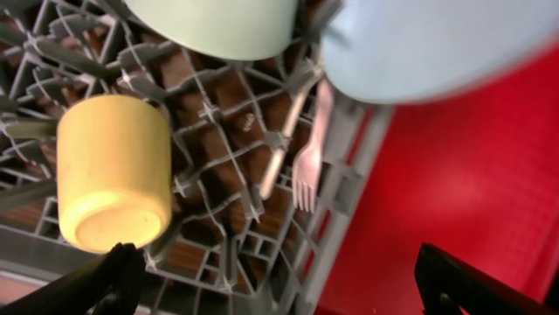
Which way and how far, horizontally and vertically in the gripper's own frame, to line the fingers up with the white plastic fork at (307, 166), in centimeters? right 2.4 cm; down 4.0 cm
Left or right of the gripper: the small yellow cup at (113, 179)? left
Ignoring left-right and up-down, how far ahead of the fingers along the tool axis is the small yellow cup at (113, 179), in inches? 2.4 in
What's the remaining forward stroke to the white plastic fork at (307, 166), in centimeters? 14.3 cm
